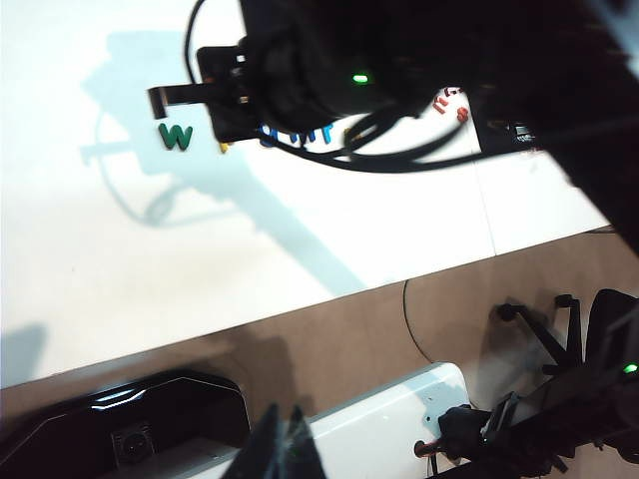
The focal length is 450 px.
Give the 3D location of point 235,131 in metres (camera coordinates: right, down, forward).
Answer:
(-0.059, -0.070, 0.290)

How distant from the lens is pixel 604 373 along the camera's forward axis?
327mm

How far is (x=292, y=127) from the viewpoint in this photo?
28.5 cm

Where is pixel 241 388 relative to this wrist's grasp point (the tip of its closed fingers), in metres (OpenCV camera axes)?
(-0.230, 0.370, 1.157)

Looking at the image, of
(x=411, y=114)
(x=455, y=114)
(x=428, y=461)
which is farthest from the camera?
(x=455, y=114)

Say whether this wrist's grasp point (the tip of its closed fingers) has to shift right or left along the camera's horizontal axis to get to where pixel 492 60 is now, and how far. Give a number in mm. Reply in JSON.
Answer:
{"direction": "right", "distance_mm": 70}

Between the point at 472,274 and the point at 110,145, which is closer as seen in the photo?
the point at 110,145

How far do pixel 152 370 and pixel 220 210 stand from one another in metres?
0.821

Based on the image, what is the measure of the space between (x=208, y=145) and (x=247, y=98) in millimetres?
208

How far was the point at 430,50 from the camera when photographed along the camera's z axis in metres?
0.176

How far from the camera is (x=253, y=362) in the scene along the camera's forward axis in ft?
4.202

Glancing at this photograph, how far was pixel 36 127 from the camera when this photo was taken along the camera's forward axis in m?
0.391

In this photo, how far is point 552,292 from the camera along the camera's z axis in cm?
210.9

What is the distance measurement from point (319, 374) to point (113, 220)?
3.541 feet

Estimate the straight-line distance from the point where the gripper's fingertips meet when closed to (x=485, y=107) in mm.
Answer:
147

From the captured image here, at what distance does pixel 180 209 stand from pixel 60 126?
0.403 feet

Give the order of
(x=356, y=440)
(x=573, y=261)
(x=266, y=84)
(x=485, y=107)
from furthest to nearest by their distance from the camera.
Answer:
(x=573, y=261), (x=356, y=440), (x=266, y=84), (x=485, y=107)

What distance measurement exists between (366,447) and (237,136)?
1.314 ft

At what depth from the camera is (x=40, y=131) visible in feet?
1.289

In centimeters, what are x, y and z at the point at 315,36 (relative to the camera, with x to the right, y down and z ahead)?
(-0.6, -9.3, 20.7)

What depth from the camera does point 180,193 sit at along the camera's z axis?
45.0 centimetres

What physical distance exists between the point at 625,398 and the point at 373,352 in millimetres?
1239

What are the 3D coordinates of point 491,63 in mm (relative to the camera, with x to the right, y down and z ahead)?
(60, -65, 168)

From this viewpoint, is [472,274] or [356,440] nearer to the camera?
[356,440]

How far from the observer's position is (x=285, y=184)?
0.517 meters

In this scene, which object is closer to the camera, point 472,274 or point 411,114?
point 411,114

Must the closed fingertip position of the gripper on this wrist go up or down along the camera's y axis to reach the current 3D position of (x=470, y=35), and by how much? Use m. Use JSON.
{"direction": "up", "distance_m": 0.112}
